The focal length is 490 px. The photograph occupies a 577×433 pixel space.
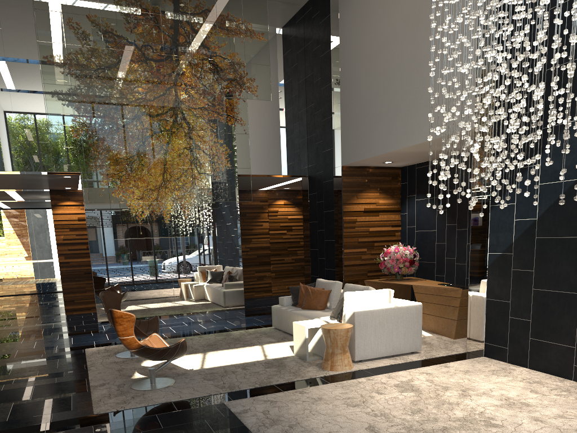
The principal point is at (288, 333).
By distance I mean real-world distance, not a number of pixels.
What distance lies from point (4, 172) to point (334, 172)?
18.5 feet

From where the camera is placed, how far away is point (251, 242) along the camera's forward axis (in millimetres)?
12780

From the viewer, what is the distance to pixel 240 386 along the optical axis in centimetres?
532

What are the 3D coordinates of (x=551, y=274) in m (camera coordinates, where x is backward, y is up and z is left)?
(-5.16, 0.62, -2.79)

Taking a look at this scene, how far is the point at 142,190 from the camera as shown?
311 inches

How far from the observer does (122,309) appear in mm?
8959

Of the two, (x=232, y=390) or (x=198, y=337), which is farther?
(x=198, y=337)

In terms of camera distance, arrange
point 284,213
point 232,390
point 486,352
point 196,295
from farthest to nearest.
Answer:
point 284,213 > point 196,295 > point 486,352 > point 232,390

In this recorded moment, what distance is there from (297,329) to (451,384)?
7.05 feet

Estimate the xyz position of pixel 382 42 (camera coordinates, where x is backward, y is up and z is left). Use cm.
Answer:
(-729, 437, -142)

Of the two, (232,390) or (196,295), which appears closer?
(232,390)

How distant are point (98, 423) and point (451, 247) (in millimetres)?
6351

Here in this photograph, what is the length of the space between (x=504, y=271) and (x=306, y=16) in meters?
6.79

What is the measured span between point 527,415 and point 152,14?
7769 mm

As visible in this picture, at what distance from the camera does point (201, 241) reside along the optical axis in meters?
9.34

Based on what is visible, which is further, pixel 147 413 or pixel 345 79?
pixel 345 79

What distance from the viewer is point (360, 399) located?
4756 mm

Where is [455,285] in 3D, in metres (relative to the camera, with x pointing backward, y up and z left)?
(-7.59, 0.75, -2.60)

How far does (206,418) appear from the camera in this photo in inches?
175

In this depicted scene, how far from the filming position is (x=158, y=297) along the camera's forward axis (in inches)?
362

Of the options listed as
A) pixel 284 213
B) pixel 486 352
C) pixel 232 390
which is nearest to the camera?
pixel 232 390

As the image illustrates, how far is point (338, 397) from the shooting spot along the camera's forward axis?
4.84 metres

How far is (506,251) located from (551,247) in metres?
0.59
